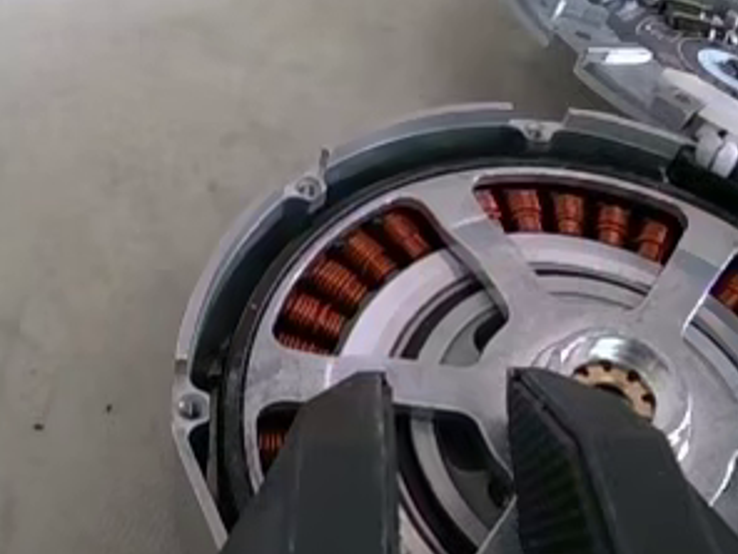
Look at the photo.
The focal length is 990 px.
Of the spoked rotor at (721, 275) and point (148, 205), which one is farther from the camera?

point (148, 205)

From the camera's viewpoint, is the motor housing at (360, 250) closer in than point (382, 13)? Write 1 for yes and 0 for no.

1

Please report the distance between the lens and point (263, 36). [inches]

around 7.2 in

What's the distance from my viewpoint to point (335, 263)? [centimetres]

around 12.4 cm

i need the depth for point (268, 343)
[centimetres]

around 11.3 cm

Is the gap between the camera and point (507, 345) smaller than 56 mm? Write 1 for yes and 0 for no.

0

